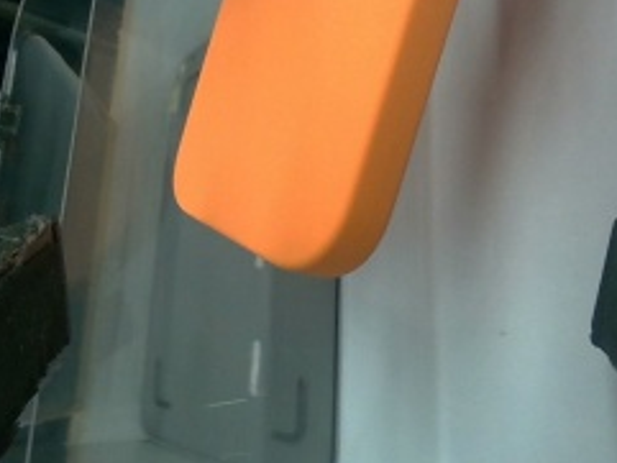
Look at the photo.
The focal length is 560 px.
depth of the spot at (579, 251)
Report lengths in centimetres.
~14.0 cm
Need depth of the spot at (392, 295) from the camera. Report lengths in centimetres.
~18.5 cm
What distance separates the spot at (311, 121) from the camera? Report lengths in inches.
~4.2 in
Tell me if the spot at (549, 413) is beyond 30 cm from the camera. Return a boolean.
False
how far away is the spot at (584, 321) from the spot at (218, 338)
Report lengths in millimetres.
~169 mm
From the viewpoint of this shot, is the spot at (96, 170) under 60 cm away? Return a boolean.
True
